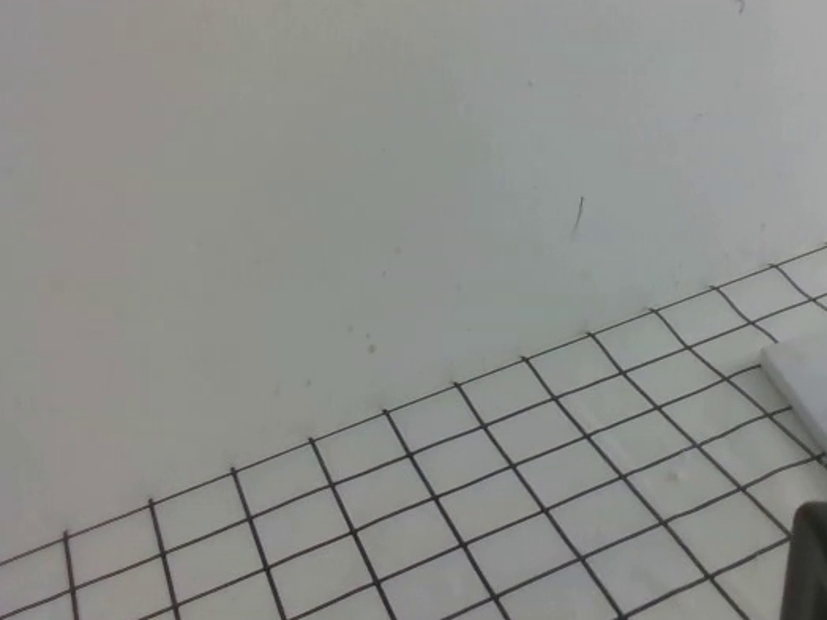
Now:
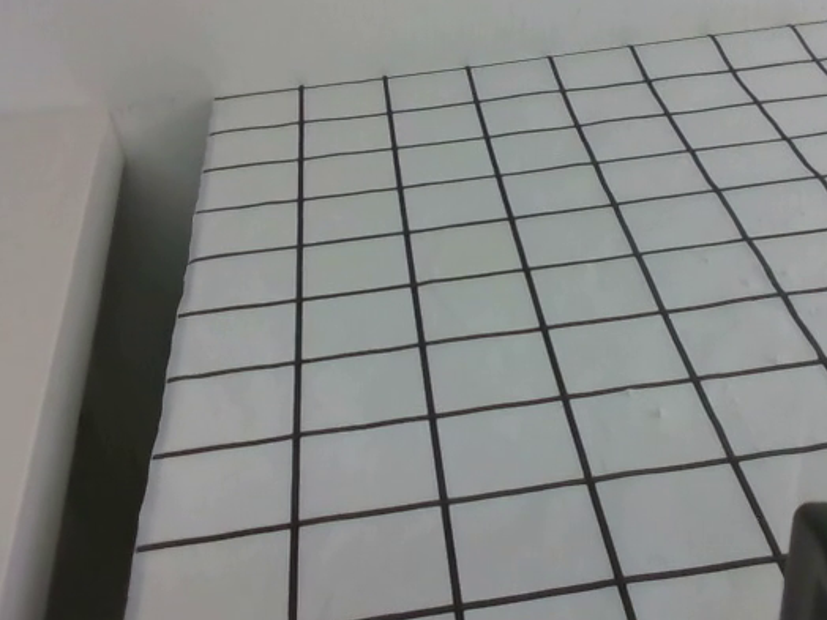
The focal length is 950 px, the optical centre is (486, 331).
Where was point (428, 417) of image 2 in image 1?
out of view
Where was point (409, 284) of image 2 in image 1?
out of view
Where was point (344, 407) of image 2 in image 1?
out of view
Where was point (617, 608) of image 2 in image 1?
out of view
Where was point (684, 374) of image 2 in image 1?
out of view
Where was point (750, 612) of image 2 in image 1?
out of view
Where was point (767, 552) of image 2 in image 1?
out of view
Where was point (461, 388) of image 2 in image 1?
out of view
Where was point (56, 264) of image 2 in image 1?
out of view
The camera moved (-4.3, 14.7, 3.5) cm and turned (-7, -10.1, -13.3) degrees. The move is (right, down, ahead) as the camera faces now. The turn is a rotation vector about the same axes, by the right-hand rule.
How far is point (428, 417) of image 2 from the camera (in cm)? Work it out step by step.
Match in image 1: out of view, so can't triangulate
Depth ≈ 34.4 cm
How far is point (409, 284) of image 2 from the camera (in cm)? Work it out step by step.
Match in image 1: out of view, so can't triangulate
Depth ≈ 40.4 cm
